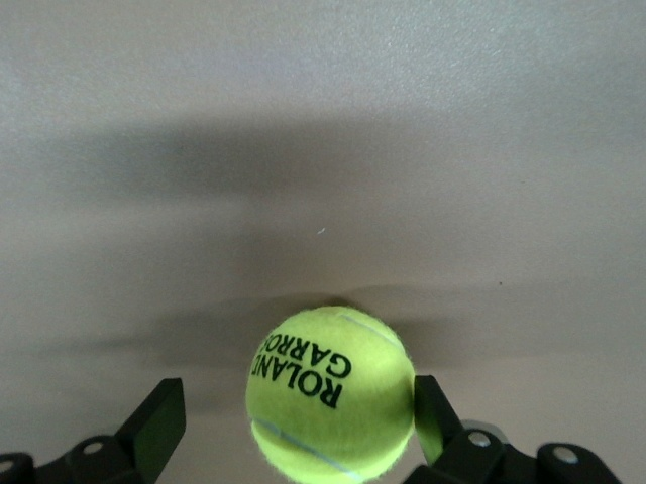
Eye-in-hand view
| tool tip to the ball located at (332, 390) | 0.039 m |
